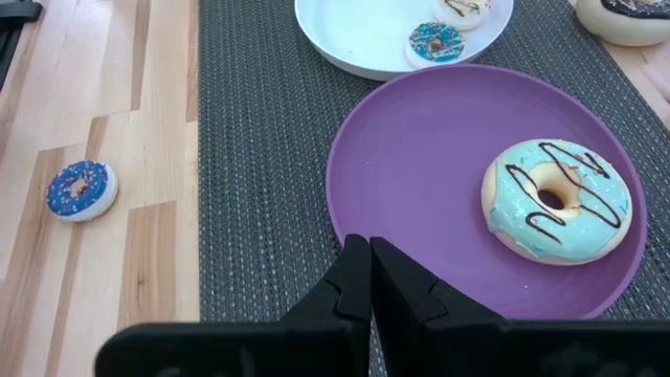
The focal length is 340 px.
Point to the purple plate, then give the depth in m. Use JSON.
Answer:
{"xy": [420, 157], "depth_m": 0.254}

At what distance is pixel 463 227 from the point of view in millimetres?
229

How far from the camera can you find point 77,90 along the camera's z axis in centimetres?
32.0

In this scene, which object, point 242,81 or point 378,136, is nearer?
point 378,136

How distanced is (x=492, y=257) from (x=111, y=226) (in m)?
0.274

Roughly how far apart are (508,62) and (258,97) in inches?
8.71

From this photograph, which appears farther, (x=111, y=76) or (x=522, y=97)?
(x=111, y=76)

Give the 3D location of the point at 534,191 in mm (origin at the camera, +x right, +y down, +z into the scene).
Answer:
(120, 0, 208)

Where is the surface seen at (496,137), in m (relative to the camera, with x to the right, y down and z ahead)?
(0.120, -0.040, 0.256)

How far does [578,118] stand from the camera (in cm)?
24.0

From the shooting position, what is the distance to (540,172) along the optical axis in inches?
8.33

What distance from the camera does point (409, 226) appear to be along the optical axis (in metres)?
0.232

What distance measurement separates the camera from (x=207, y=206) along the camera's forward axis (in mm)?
256

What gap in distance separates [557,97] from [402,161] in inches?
4.77

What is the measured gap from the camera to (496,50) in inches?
11.86

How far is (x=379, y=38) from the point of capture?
31.2 cm

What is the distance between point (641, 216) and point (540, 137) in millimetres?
79

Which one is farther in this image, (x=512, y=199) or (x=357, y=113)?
(x=357, y=113)
